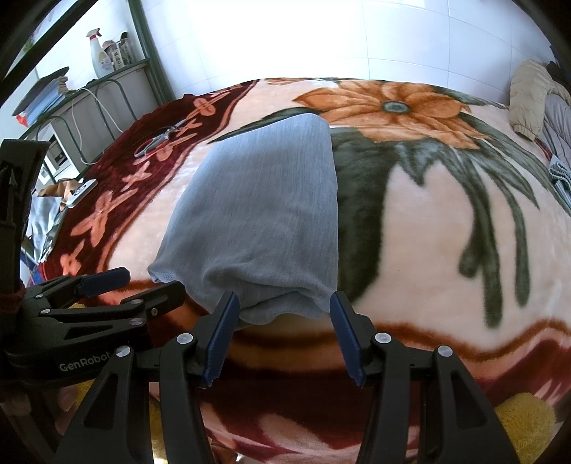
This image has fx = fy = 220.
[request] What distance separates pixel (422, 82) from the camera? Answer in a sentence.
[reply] I'd estimate 21.6 inches.
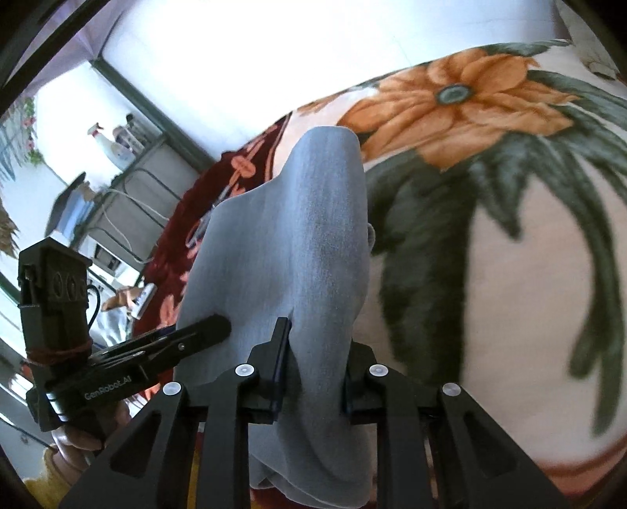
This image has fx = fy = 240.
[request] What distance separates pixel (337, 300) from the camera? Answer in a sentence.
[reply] I'd estimate 3.7 inches.
